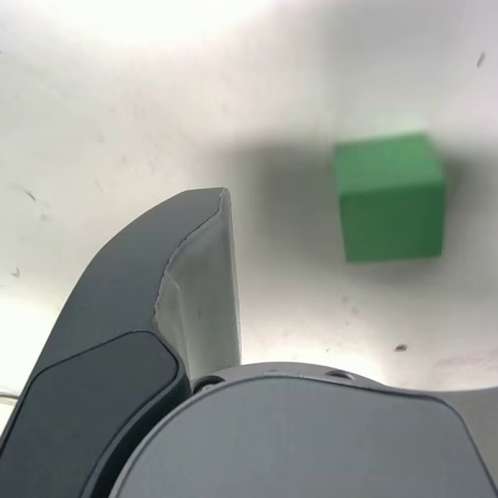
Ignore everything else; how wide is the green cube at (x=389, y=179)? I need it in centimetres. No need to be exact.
about 4 cm

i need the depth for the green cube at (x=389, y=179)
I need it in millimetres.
about 168 mm

